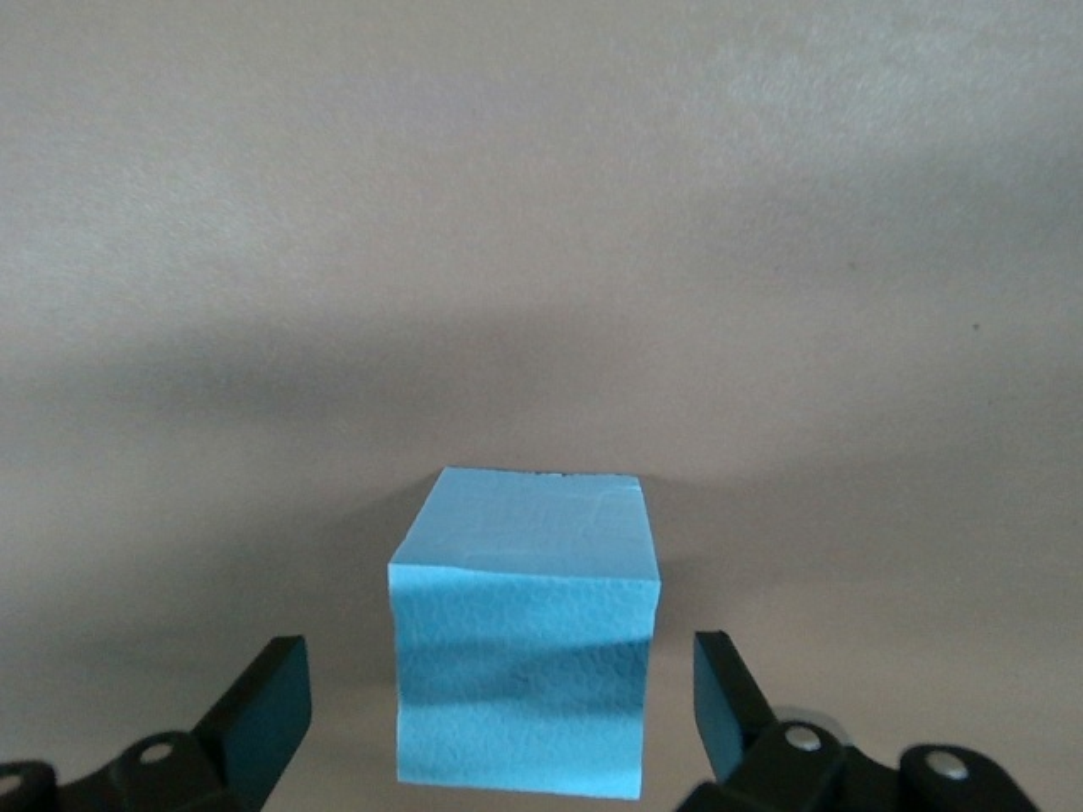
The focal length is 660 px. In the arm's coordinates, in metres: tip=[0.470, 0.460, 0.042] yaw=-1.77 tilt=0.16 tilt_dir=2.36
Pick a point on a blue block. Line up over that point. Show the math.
Blue block: at (520, 630)
Spot straight below the gripper: (502, 646)
Gap right in the picture ≈ 0.006 m
Gap up in the picture ≈ 0.016 m
Picture right, in the arm's axes = (cos(yaw), sin(yaw)) = (cos(-1.77), sin(-1.77)) = (-0.198, -0.980)
Picture up, in the arm's axes = (-sin(yaw), cos(yaw)) = (0.980, -0.198)
Move = gap right · picture right + gap up · picture up = 0.006 · (-0.198, -0.980) + 0.016 · (0.980, -0.198) = (0.014, -0.009) m
Goal = tip + move = (0.470, 0.460) + (0.014, -0.009) = (0.484, 0.451) m
Length of the move = √(0.014² + (-0.009)²) = 0.017 m
Lined up already (within 0.02 m)? 0.017 < 0.02, so yes
